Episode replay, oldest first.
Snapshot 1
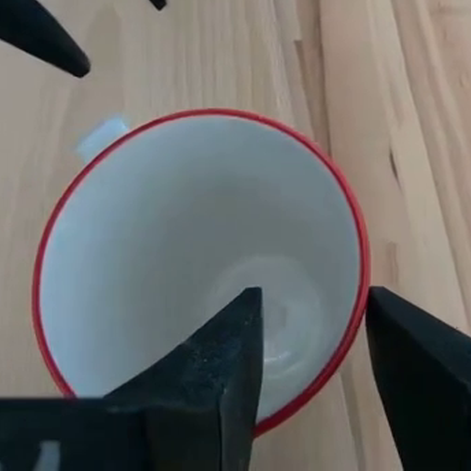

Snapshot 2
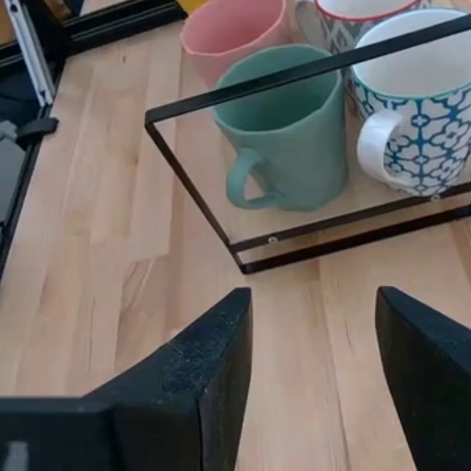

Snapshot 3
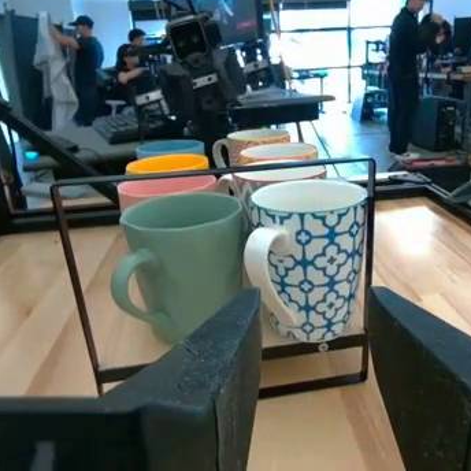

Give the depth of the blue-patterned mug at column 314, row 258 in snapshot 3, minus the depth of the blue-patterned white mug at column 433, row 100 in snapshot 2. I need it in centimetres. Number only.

6.0

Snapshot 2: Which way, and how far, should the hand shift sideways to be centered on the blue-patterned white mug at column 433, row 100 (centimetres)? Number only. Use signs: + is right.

+7.6

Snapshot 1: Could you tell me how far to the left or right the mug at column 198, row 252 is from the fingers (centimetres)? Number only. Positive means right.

-3.6

